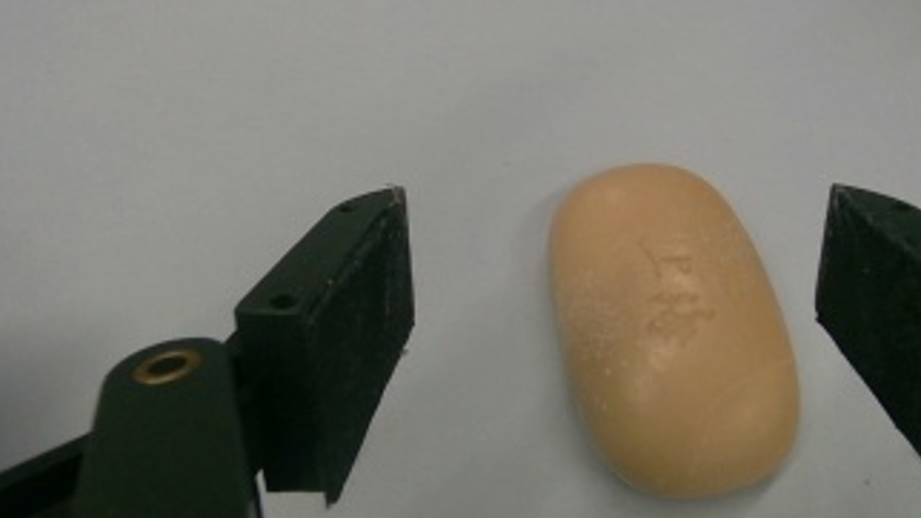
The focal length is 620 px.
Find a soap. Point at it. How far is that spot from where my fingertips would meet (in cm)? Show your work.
Where the fingertips would meet: at (608, 227), depth ~ 11.2 cm
Soap: at (676, 347), depth ~ 14.9 cm
Ahead = object depth - fingertip depth = 14.9 - 11.2 = 3.7 cm
Right of the fingertips ~ 2.0 cm
Down from the fingertips ~ 3.1 cm
Straight-line distance = sqrt(ahead**2 + right**2 + down**2) = sqrt(3.7**2 + 2.0**2 + 3.1**2) = 5.2 cm
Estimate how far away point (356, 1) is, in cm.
26.0
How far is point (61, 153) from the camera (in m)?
0.22
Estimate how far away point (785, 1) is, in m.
0.25
